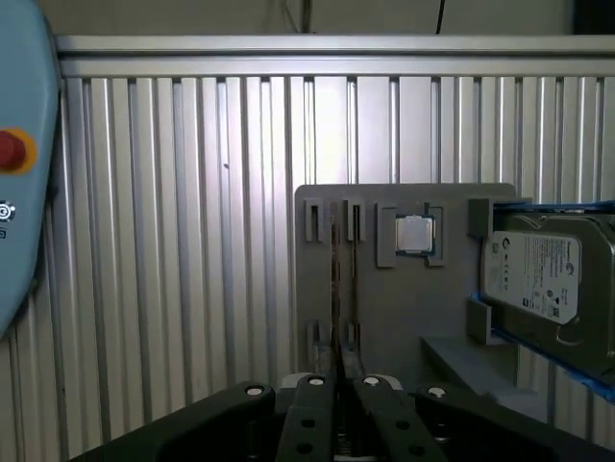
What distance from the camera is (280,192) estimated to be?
347 millimetres

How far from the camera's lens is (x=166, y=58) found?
0.333m

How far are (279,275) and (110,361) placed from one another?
17.5 cm

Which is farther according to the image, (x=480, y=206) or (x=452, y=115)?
(x=452, y=115)

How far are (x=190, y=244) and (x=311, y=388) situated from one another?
264 mm

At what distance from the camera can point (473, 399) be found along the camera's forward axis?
0.327ft

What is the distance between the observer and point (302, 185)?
34.1 cm

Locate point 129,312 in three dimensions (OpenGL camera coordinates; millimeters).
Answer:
(-165, -71, -347)

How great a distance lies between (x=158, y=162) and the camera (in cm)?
34.1

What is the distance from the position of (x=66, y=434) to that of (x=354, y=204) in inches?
13.59

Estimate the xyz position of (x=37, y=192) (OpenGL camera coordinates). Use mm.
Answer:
(-222, 35, -308)

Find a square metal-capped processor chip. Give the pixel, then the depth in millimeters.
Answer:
(415, 234), 338 millimeters

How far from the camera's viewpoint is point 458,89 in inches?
13.73

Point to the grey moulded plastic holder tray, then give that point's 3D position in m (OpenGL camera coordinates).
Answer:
(404, 319), at (0.089, -0.077, -0.351)

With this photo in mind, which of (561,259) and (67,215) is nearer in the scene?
(561,259)

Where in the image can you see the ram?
(335,279)

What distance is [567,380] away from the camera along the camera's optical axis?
373mm

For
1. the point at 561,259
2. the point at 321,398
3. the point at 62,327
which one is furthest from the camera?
the point at 62,327

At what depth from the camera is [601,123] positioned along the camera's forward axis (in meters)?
0.358

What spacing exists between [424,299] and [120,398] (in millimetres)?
297
